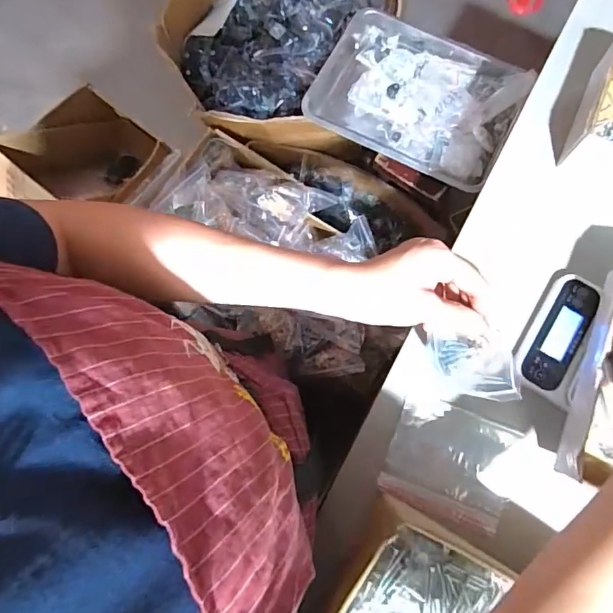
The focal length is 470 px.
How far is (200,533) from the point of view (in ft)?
0.760

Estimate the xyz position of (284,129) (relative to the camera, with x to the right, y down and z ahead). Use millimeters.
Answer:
(-37, -387, 1002)

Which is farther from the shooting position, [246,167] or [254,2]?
[254,2]

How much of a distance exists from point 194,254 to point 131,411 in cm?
16.5

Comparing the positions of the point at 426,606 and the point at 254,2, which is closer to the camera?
the point at 426,606

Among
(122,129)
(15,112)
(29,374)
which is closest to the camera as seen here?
(29,374)

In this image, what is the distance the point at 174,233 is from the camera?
0.378 m

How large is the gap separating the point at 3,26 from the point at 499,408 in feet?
7.154

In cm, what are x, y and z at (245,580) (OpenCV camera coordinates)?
(-2.4, 12.2, 23.2)

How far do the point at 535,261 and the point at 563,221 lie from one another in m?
0.070

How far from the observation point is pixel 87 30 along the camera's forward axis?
6.226ft

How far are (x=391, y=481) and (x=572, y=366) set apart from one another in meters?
0.242

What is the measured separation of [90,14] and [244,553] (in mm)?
2272

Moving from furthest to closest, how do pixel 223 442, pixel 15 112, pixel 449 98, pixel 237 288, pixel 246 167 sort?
pixel 15 112, pixel 246 167, pixel 449 98, pixel 237 288, pixel 223 442

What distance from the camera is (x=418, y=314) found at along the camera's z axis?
0.355m

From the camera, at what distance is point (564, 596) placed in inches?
12.07

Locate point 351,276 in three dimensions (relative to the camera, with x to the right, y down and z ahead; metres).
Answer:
(0.039, -0.025, 0.362)

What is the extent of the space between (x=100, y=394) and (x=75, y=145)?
1061mm

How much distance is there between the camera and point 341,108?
0.940m

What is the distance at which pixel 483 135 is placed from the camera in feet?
2.749

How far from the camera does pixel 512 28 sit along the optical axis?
151.5 centimetres

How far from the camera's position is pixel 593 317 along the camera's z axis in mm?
513

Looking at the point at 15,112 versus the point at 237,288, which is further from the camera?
the point at 15,112
